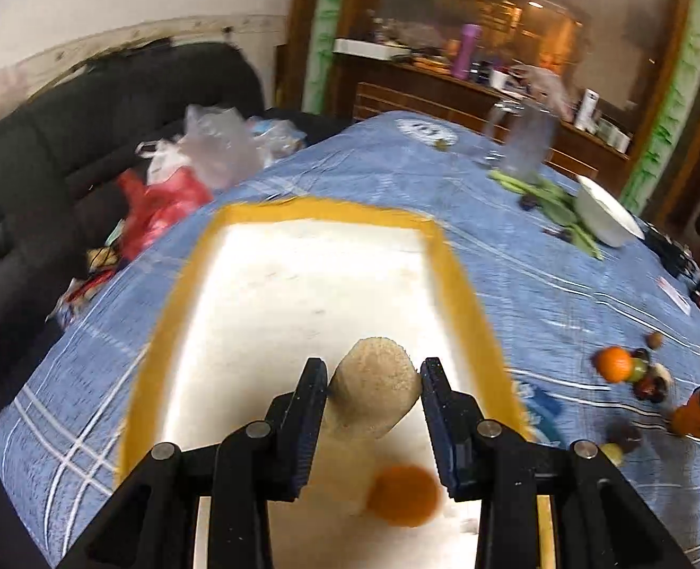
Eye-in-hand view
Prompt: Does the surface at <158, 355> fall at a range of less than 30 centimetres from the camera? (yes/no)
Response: Yes

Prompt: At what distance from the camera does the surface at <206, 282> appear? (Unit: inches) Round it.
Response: Somewhere near 9 inches.

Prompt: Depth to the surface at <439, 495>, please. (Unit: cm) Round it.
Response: It's about 15 centimetres away.

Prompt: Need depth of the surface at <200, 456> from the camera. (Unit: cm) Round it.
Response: It's roughly 7 centimetres from the lens.

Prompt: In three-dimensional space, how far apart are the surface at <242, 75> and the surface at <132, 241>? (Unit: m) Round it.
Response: Somewhere around 0.83 metres.

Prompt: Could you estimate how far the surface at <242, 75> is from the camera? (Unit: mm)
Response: Roughly 984 millimetres from the viewpoint.

